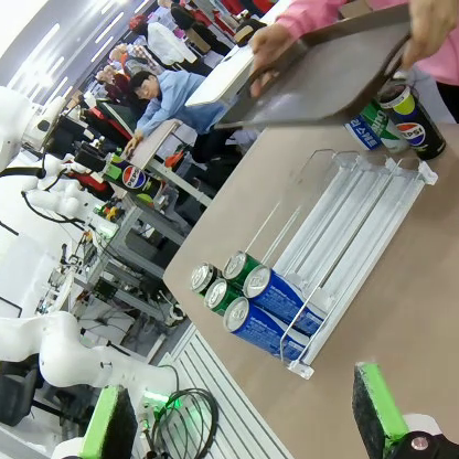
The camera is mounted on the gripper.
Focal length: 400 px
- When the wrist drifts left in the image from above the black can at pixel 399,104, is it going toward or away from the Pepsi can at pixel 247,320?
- toward
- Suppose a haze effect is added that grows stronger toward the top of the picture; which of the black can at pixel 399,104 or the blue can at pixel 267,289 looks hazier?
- the black can
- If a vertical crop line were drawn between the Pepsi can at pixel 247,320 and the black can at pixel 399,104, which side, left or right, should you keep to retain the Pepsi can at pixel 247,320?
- left
